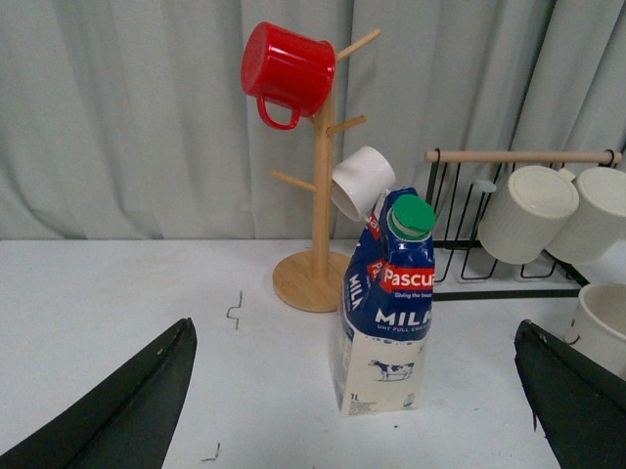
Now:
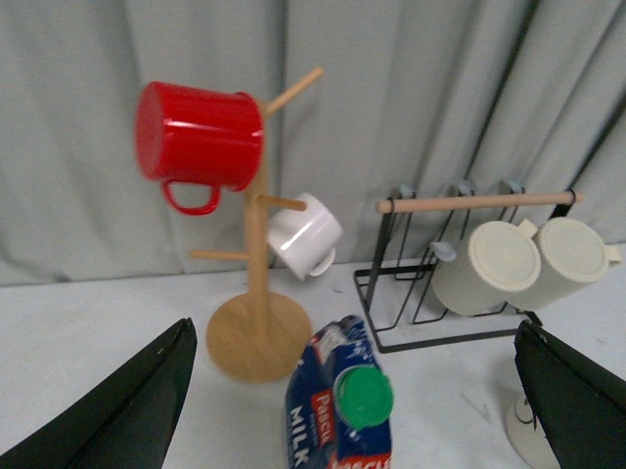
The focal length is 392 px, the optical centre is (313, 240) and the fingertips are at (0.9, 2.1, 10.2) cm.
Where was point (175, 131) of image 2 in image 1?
[273, 55]
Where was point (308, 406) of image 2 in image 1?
[364, 272]
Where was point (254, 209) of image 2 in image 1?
[323, 139]
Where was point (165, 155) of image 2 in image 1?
[263, 72]
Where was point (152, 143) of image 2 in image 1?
[253, 70]
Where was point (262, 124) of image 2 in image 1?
[335, 63]
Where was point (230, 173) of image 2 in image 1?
[308, 97]
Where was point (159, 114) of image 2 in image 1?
[263, 44]
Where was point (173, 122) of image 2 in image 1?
[273, 48]
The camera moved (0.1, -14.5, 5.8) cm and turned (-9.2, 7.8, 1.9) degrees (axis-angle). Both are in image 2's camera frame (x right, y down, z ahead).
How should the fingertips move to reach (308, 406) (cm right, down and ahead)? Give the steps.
In image 1: (364, 272)
Lens distortion: small
Corrected for the turn = (364, 272) rotated by (9.2, -7.8, -1.9) degrees = (310, 208)
Disparity in y = 208 − 406 = -198 px
Pixels from centre = 208 − 240 = -32 px
Depth = (focal length × move down − pixels from centre × move ahead) ÷ disparity = (392 × (-14.5) − (-32) × 5.8) ÷ (-198) = (-5684 − (-185.6)) ÷ (-198) = -5498.4 ÷ (-198) = 27.8 cm
Right of the camera = (x − centre x) × depth ÷ focal length = (308 − 313) × 27.8 ÷ 392 = -0.4 cm
Down from the camera = (y − centre y) × depth ÷ focal length = (406 − 240) × 27.8 ÷ 392 = 11.8 cm
From the fingertips = (right, down, depth) − fingertips = (-0.4, 11.8, 27.8) − (0.9, 2.1, 10.2) = (-1.3, 9.7, 17.6) cm
Between the fingers? no
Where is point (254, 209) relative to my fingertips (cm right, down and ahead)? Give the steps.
In image 1: (323, 139)
Lens distortion: small
Corrected for the turn = (323, 139) rotated by (9.2, -7.8, -1.9) degrees = (264, 68)
Disparity in y = 68 − 209 = -141 px
Pixels from centre = 68 − 240 = -172 px
Depth = (focal length × move down − pixels from centre × move ahead) ÷ disparity = (392 × (-14.5) − (-172) × 5.8) ÷ (-141) = (-5684 − (-997.6)) ÷ (-141) = -4686.4 ÷ (-141) = 33.2 cm
Right of the camera = (x − centre x) × depth ÷ focal length = (254 − 313) × 33.2 ÷ 392 = -5.0 cm
Down from the camera = (y − centre y) × depth ÷ focal length = (209 − 240) × 33.2 ÷ 392 = -2.6 cm
From the fingertips = (right, down, depth) − fingertips = (-5.0, -2.6, 33.2) − (0.9, 2.1, 10.2) = (-5.9, -4.7, 23.0) cm
Between the fingers? no
